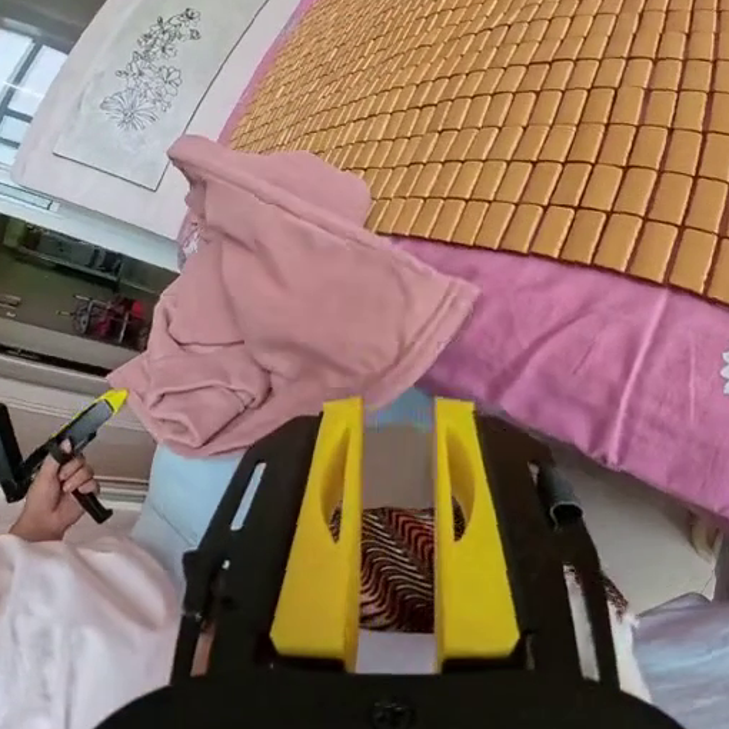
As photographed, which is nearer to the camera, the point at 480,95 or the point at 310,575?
the point at 310,575

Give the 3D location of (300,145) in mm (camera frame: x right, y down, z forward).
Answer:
(-103, -344, 582)

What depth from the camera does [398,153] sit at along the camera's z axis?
0.393m

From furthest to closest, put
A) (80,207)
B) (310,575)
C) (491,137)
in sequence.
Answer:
1. (80,207)
2. (491,137)
3. (310,575)

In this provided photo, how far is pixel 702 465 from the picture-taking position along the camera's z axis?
0.529ft

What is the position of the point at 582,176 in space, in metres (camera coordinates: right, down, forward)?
(0.145, -0.131, 0.234)

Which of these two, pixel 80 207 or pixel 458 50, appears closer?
pixel 458 50

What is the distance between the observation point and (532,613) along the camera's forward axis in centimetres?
5.6

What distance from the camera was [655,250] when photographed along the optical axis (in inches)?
7.41

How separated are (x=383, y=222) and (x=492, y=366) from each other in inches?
7.46

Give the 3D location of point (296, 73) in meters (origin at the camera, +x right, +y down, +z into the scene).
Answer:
(-0.155, -0.628, 0.744)

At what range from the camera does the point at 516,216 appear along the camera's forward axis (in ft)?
0.871

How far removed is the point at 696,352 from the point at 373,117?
438 mm

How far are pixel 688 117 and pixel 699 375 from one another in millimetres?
175

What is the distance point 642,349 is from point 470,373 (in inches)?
4.74

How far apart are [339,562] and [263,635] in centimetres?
1.9

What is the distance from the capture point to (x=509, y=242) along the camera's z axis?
265 millimetres

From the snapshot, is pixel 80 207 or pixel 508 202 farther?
pixel 80 207

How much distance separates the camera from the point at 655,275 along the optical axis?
0.611ft

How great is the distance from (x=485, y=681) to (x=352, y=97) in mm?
624

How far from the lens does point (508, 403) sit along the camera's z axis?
0.260 meters

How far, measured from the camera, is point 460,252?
11.73 inches

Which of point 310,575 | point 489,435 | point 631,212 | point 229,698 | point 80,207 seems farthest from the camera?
point 80,207
